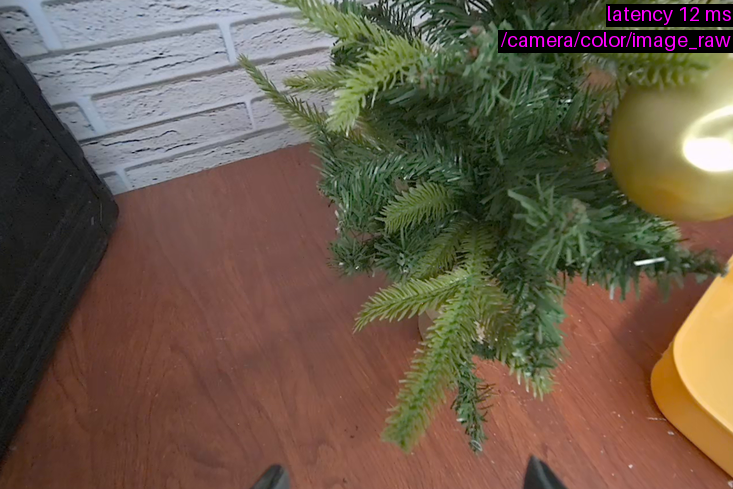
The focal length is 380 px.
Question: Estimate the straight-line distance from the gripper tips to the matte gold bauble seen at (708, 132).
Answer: 12.9 centimeters

